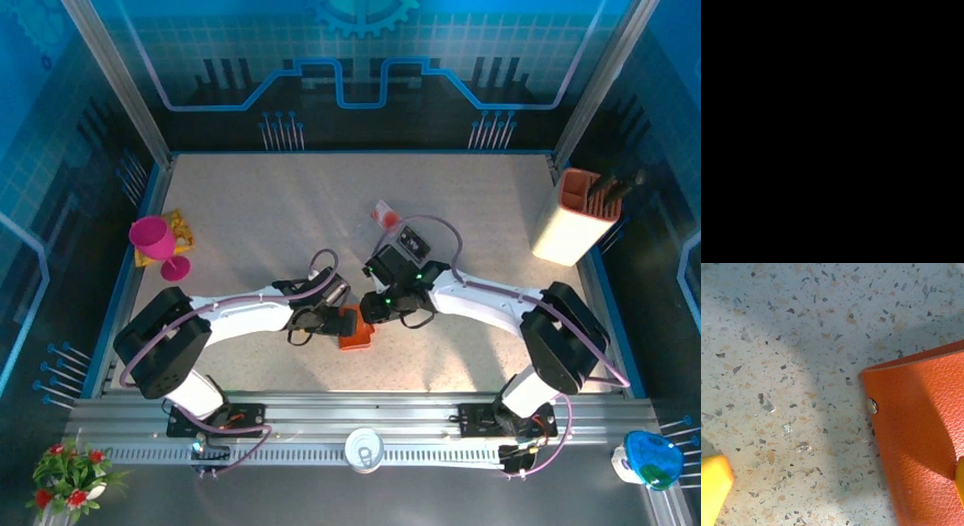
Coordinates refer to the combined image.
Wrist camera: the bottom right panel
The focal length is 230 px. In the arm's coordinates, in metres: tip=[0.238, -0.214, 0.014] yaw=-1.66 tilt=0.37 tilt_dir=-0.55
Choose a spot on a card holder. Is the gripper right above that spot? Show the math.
Card holder: pixel (943, 426)
Spot straight below the gripper: (837, 461)
Gap right in the picture ≈ 0.038 m
Gap up in the picture ≈ 0.018 m
Picture right, in the arm's axes = (cos(yaw), sin(yaw)) = (cos(-1.66), sin(-1.66)) = (-0.089, -0.996)
Picture up, in the arm's axes = (-sin(yaw), cos(yaw)) = (0.996, -0.089)
Move = gap right × picture right + gap up × picture up = 0.038 × (-0.089, -0.996) + 0.018 × (0.996, -0.089) = (0.015, -0.039) m
Target = tip + move = (0.238, -0.214) + (0.015, -0.039) = (0.253, -0.253) m
Distance to move = √(0.015² + (-0.039)²) = 0.042 m
Lined up (within 0.02 m)? 0.042 ≥ 0.02, so no
